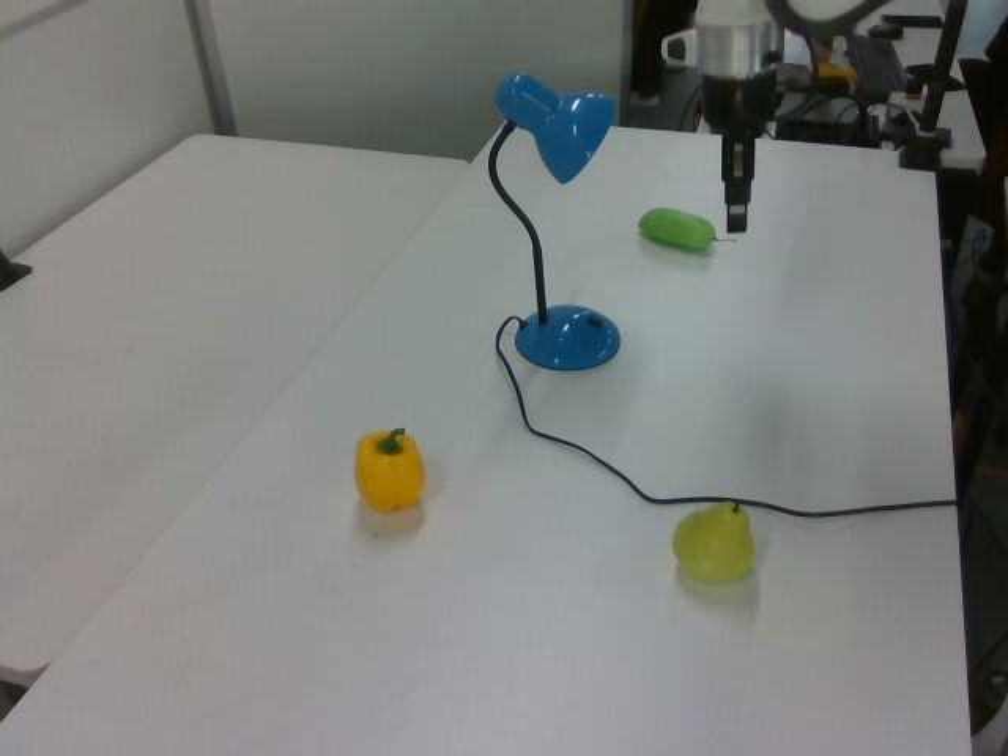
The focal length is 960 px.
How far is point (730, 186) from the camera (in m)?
1.012
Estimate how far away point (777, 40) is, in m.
0.951
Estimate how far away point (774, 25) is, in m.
0.940
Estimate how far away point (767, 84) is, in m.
0.975
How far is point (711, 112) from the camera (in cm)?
100.2
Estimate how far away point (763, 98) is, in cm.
98.0
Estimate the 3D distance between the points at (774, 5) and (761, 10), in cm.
8.6
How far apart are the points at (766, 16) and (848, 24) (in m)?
0.116
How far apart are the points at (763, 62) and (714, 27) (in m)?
0.059
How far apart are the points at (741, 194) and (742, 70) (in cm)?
13.8
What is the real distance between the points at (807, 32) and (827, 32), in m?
0.017
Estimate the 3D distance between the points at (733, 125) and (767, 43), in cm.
8.6
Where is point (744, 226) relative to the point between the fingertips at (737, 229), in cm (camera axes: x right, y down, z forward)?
0.4, -0.2, -1.1
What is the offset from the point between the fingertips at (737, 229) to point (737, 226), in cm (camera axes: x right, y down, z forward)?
-0.4, -0.1, -1.7
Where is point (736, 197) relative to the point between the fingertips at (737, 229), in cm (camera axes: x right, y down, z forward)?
-1.4, -2.6, -5.2
